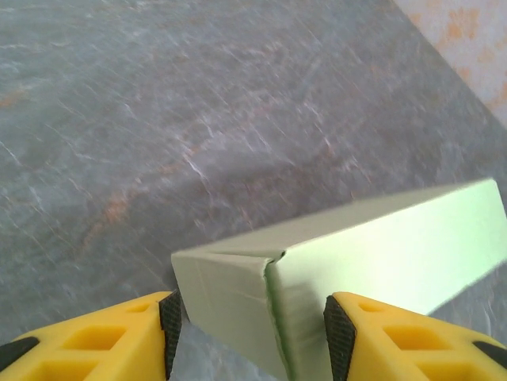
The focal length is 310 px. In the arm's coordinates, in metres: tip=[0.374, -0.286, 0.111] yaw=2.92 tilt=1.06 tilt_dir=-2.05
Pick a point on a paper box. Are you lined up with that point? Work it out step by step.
Paper box: at (380, 246)
Spot straight below the gripper: (251, 307)
Offset right in the image ≈ 0.049 m
Offset up in the image ≈ 0.024 m
Image right, in the arm's axes = (cos(yaw), sin(yaw)) = (cos(2.92), sin(2.92)) = (-0.976, 0.220)
Image up, in the arm's axes = (-sin(yaw), cos(yaw)) = (-0.220, -0.976)
Move = offset right · image right + offset up · image up = 0.049 · (-0.976, 0.220) + 0.024 · (-0.220, -0.976) = (-0.053, -0.013) m
New position = tip + move = (0.374, -0.286) + (-0.053, -0.013) = (0.321, -0.299) m
Length of the move = √((-0.053)² + (-0.013)²) = 0.055 m
Lined up (within 0.02 m)? 0.055 ≥ 0.02, so no
